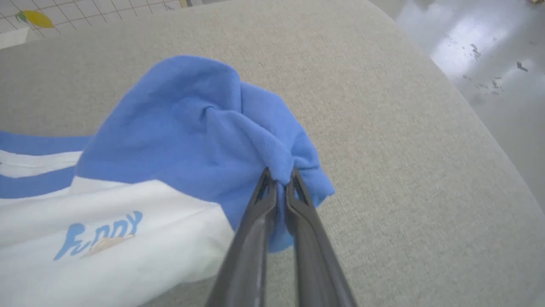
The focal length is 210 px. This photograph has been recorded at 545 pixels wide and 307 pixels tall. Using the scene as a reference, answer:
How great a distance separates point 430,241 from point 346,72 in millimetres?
181

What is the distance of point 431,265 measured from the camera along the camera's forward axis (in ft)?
0.498

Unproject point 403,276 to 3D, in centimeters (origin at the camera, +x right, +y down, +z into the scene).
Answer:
(9.6, 8.9, 14.9)

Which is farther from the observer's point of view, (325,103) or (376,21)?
(376,21)

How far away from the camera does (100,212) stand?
0.143 m

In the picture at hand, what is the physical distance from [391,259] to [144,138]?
0.209 metres

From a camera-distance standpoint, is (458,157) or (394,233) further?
(458,157)

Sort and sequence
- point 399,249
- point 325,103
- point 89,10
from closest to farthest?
1. point 399,249
2. point 325,103
3. point 89,10

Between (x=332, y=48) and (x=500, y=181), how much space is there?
21.6 cm

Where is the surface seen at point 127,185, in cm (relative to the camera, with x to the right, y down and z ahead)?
(-11.0, 2.5, 15.8)

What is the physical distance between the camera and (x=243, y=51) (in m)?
0.238

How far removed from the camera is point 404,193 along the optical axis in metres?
0.174

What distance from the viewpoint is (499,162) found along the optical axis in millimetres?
189

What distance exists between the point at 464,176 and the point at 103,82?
352mm

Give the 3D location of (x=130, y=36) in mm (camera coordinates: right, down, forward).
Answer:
(-167, -138, 241)

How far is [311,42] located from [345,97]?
3.60 inches

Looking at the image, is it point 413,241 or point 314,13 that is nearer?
point 413,241

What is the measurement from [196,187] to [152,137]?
2.14 inches

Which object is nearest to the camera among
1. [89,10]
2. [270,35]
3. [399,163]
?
[399,163]

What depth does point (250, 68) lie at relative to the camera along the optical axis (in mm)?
226

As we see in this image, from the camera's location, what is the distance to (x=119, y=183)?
16.0 cm

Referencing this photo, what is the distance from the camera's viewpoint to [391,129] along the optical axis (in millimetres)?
202

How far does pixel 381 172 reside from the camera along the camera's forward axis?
0.181 m
